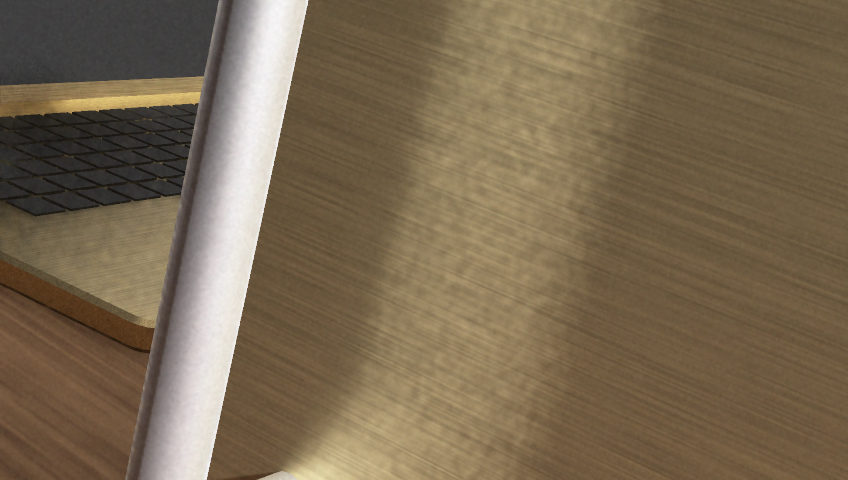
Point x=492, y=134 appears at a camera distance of 20.5 centimeters.
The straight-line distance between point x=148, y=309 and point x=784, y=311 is 34.6 centimeters.
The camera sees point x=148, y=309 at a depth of 50.1 centimeters.
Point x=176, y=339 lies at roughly 19.4 centimeters from the camera.
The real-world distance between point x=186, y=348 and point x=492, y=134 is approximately 5.1 centimeters.
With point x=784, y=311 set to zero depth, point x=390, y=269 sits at 3.3 centimeters.
